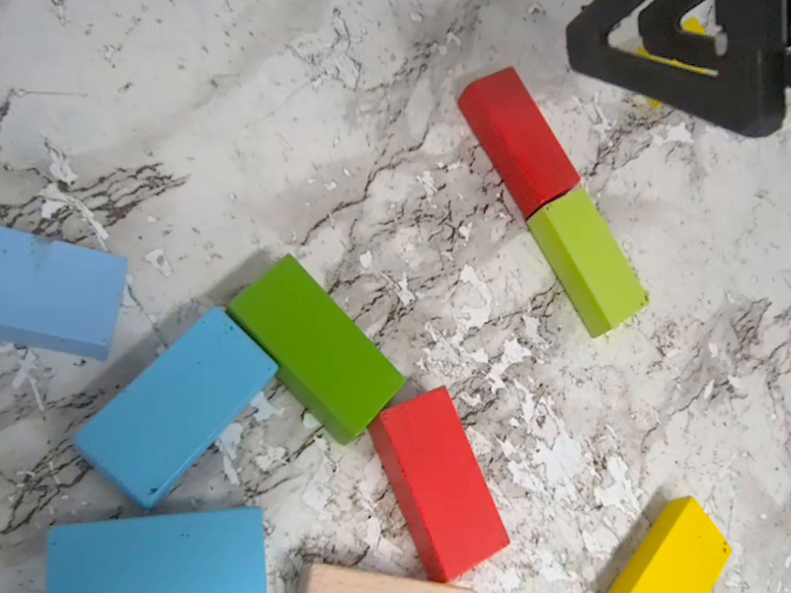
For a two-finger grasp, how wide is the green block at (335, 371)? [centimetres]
3.1
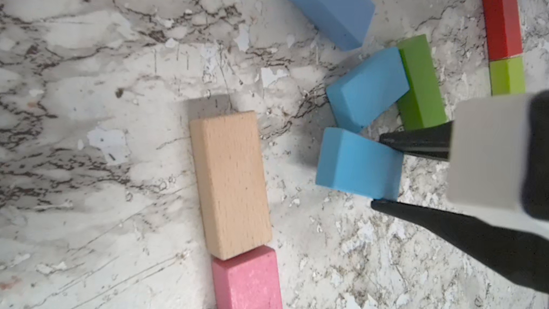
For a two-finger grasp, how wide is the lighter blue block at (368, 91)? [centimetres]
3.2
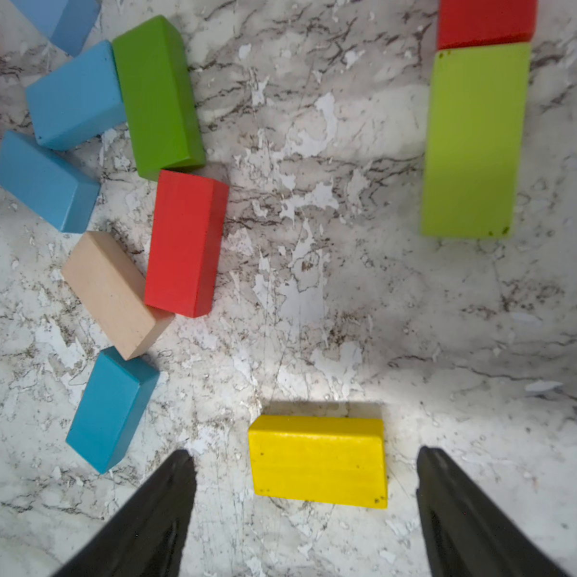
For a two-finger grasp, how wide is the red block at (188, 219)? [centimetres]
3.2
